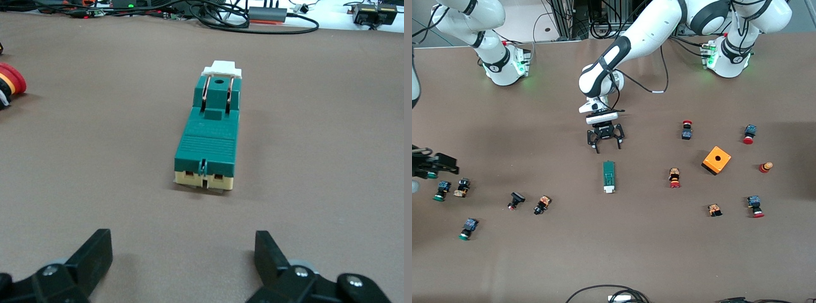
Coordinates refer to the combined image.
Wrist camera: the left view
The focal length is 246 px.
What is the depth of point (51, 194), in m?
0.18
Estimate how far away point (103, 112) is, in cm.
27.4
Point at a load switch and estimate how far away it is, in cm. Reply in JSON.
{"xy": [211, 136], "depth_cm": 19.3}
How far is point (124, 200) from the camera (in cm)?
17.9
